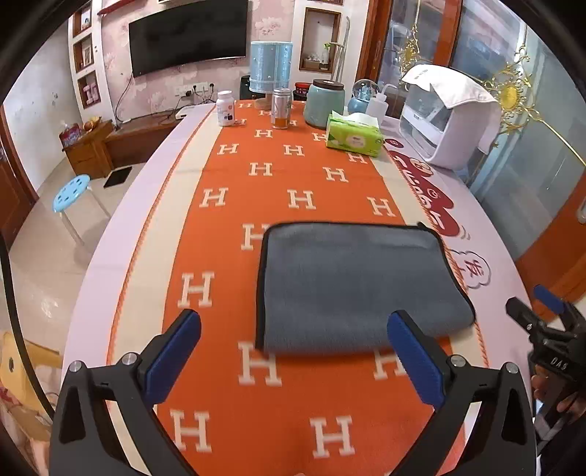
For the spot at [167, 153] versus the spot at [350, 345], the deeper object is the spot at [167, 153].
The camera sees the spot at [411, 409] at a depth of 18 cm.
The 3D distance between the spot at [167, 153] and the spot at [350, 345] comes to 55 cm.
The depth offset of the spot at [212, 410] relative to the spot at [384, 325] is -5 cm.
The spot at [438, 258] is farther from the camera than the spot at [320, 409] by 12 cm.
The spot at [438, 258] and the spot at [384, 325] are 17 cm apart.
